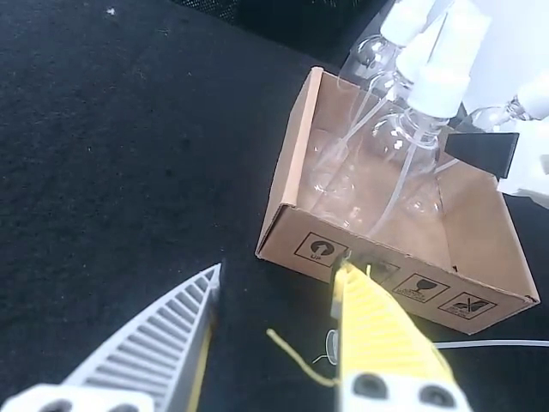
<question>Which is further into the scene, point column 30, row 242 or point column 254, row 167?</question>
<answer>point column 254, row 167</answer>
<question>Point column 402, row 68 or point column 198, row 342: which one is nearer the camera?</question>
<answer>point column 198, row 342</answer>
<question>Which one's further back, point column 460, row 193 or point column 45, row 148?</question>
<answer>point column 460, row 193</answer>
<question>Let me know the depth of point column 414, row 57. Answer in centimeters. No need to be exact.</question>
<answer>20 cm</answer>
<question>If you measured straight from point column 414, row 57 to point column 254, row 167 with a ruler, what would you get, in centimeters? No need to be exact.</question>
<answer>13 cm</answer>
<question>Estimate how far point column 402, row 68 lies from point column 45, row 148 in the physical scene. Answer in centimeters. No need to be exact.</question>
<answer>21 cm</answer>
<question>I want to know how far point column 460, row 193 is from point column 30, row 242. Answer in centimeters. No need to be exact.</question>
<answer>29 cm</answer>
